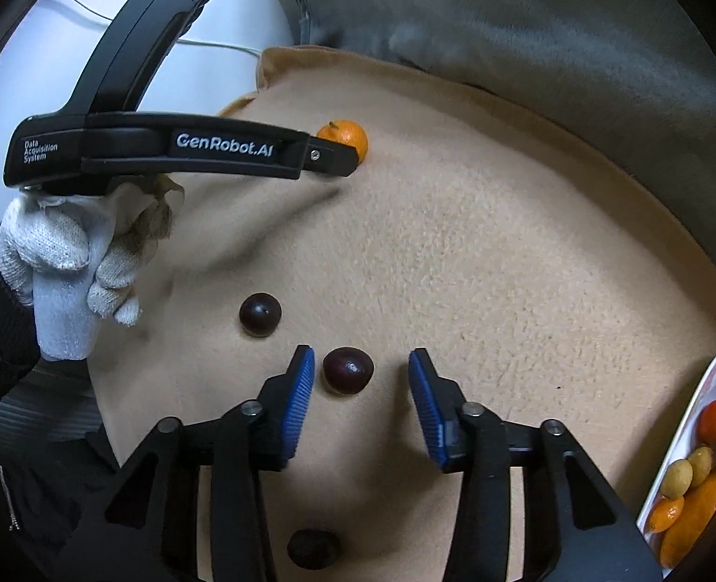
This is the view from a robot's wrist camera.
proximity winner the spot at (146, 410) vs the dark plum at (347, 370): dark plum at (347, 370)
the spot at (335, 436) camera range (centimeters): 13.1
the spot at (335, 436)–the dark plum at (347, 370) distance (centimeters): 3.9
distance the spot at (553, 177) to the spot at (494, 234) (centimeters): 6.3
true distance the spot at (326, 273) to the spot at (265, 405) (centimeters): 9.6
